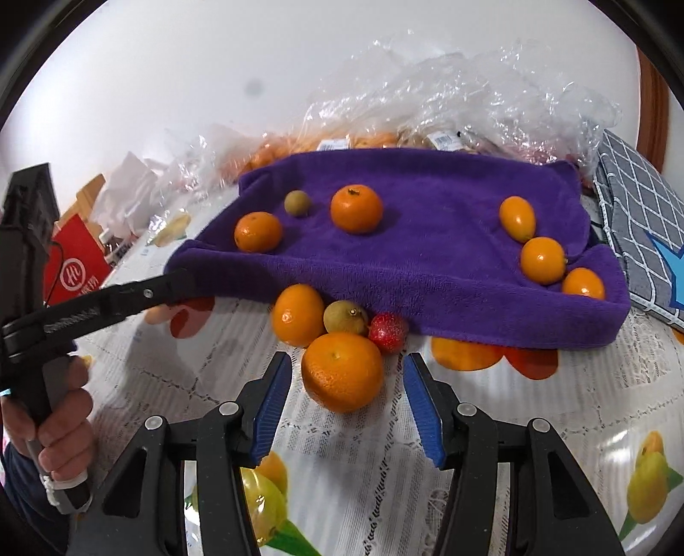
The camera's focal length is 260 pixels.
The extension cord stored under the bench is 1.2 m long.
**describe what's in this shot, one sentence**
A gripper with blue-lined jaws faces a group of fruit on a patterned tablecloth, with more fruit on a purple towel and clear plastic bags behind it.

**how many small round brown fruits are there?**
Two

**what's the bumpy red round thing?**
It's a small red fruit that looks like a lychee.

**Camera distance of point <524, 313> (centimetres)?**
About 11.4 cm from the camera.

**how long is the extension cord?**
1.2 m

